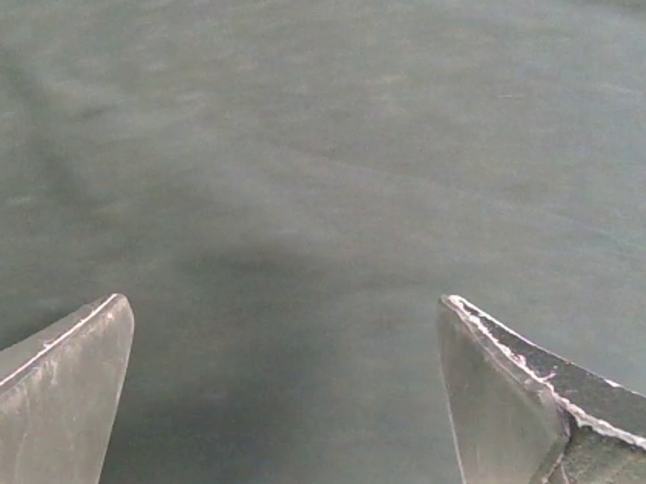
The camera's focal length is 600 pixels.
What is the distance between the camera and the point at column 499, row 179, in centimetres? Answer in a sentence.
Measured from the camera, the point at column 499, row 179 is 24.1 centimetres away.
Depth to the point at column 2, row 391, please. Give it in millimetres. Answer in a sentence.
The distance between the lens and the point at column 2, row 391 is 87 millimetres.
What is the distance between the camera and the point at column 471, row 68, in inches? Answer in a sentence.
From where the picture was taken, the point at column 471, row 68 is about 9.5 inches away.
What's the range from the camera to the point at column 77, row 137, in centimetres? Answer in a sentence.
The point at column 77, row 137 has a depth from the camera of 17.2 centimetres.
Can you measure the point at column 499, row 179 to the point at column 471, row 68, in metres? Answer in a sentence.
The straight-line distance between the point at column 499, row 179 and the point at column 471, row 68 is 0.047 metres.
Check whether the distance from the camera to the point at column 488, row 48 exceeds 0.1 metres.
Yes.
